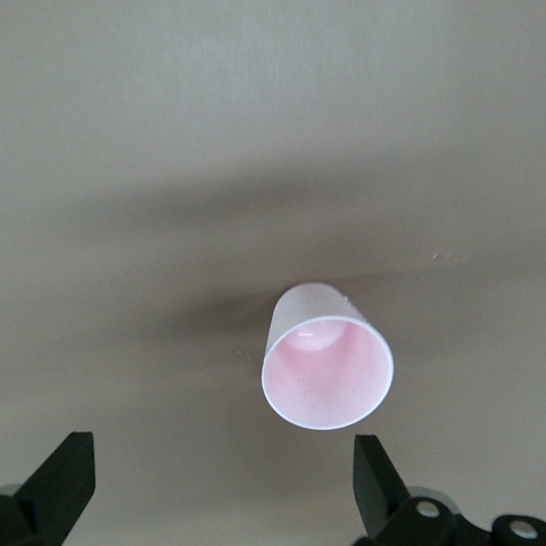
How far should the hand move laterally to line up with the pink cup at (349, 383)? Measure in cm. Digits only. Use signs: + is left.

-7.3

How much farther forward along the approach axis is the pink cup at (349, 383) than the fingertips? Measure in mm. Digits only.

123

